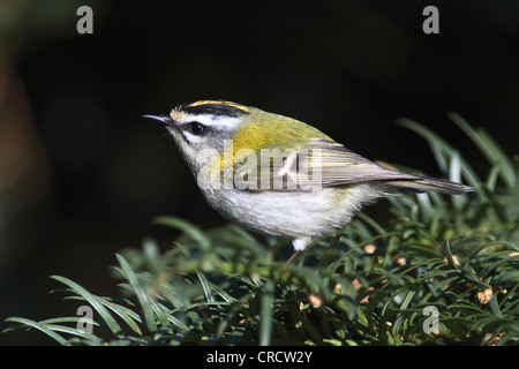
[INFO] distance camera to the spot at pixel (254, 179) (cm): 24.0
[INFO] depth to the small bird seen at (281, 170) (cm): 24.4
[INFO] the spot at pixel (177, 72) distance to camera (cm): 30.0
